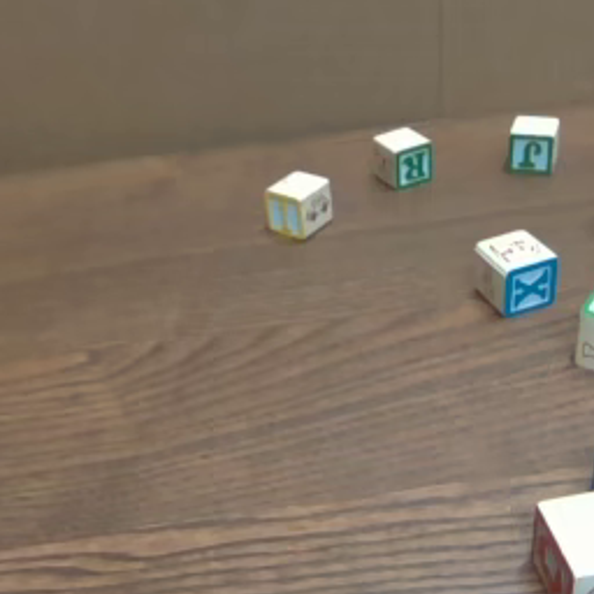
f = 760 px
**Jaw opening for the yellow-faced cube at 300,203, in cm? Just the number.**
3.9

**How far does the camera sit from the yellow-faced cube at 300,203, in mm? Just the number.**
462

